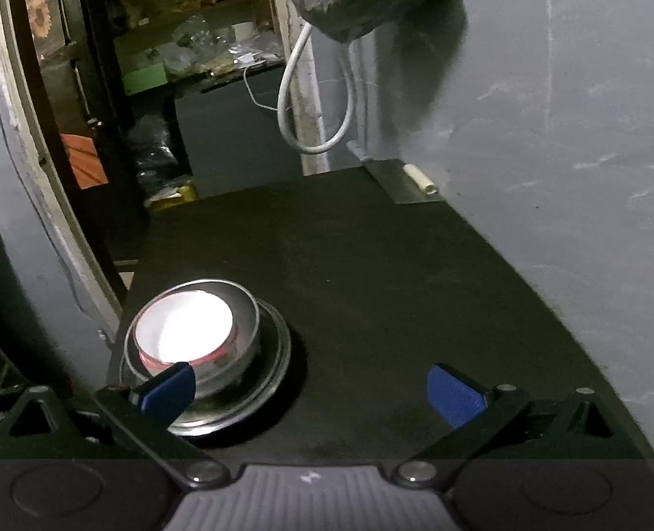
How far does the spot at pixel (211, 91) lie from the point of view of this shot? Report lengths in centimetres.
105.1 cm
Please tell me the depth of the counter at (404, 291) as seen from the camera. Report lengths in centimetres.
38.2 cm
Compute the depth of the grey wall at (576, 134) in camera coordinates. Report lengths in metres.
0.251 m
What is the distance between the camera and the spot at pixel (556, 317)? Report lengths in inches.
12.7 in
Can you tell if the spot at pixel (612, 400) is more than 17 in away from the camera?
no
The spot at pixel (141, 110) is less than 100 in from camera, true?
yes
